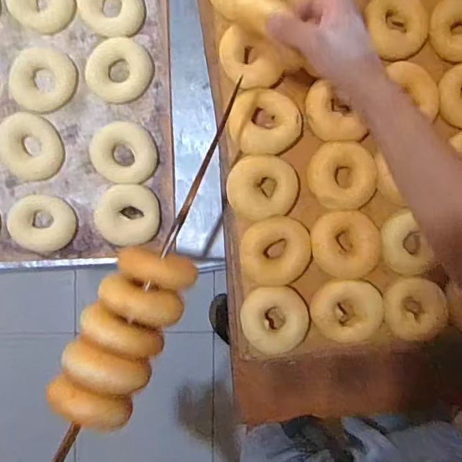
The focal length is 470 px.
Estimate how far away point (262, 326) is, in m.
0.587
